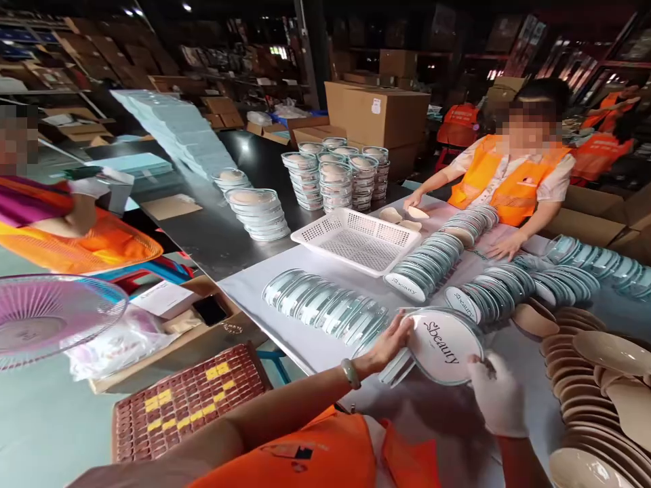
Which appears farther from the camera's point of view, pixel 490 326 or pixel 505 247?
pixel 505 247

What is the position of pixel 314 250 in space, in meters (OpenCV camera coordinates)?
(-0.037, 0.032, 0.896)

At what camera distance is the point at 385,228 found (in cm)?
88.3

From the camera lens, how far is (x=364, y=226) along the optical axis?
0.961 meters

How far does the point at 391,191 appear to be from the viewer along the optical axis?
8.712 ft

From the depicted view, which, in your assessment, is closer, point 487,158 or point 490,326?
point 490,326

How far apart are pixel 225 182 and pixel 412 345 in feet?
4.188

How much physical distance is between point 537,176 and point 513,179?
8.3 centimetres

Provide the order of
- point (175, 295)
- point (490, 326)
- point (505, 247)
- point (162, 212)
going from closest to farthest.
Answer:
point (490, 326) < point (505, 247) < point (175, 295) < point (162, 212)

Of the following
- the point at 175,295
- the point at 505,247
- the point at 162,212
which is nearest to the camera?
the point at 505,247

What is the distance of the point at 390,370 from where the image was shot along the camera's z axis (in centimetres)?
44.3

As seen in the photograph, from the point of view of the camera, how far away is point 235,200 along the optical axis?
0.905 metres

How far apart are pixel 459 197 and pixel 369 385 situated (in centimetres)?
108.6

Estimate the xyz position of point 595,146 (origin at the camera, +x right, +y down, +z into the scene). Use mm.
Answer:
(2790, -1394, 1589)

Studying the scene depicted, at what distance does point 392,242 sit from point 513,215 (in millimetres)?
639

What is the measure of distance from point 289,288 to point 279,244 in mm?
495

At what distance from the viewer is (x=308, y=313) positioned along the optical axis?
615 mm

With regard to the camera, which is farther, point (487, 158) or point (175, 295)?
point (175, 295)

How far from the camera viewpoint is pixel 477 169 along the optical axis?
82.3 cm

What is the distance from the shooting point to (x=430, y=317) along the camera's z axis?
14.18 inches

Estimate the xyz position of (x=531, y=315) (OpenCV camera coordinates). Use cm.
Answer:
(58.6, 27.9, 48.4)

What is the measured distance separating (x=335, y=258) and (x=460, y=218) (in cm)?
59.2

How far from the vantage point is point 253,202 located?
900mm
